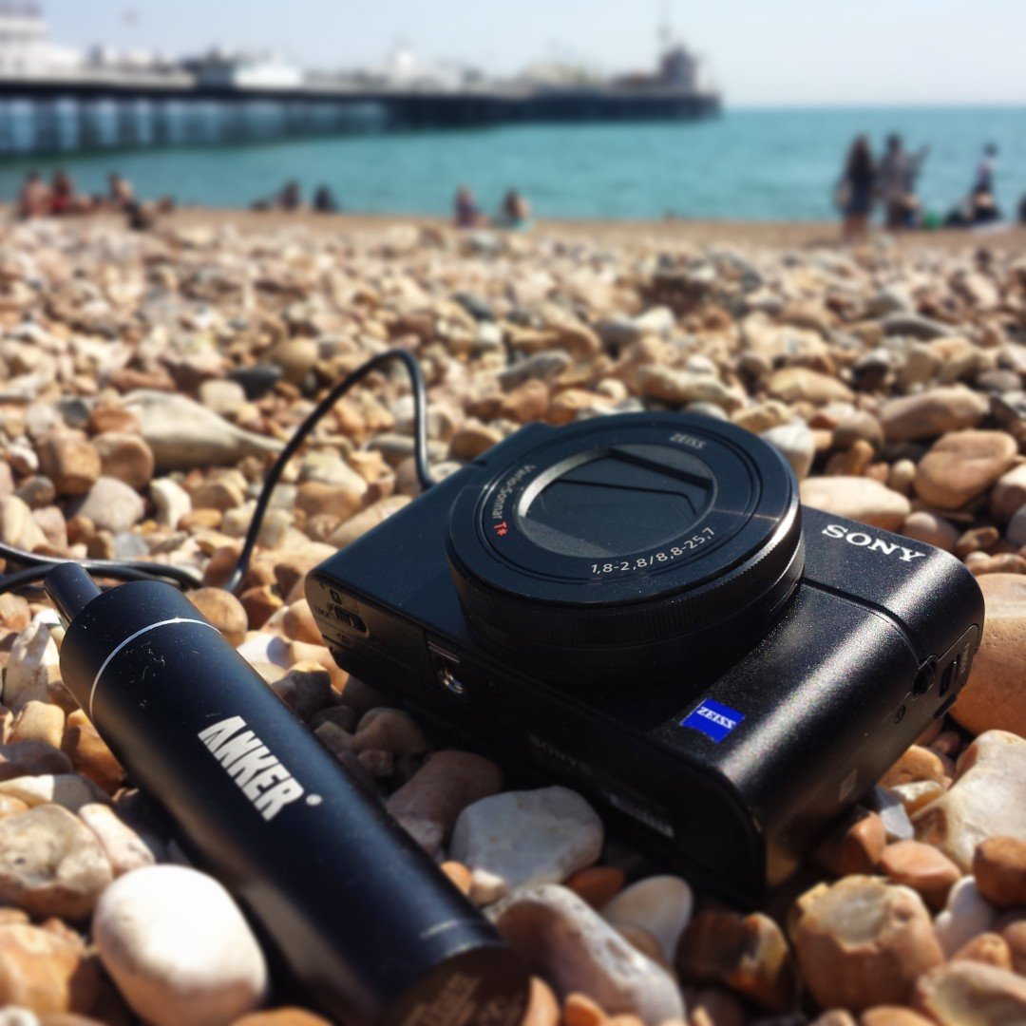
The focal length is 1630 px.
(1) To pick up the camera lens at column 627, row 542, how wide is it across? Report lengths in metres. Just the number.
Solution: 0.051
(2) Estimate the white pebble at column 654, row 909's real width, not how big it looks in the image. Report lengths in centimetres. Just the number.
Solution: 1.1
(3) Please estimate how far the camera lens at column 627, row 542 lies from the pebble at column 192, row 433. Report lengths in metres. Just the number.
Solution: 0.175
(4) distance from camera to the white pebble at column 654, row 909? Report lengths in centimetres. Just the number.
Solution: 21.7
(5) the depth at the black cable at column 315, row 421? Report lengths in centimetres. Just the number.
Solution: 32.1
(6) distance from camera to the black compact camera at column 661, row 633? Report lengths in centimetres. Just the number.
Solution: 22.2
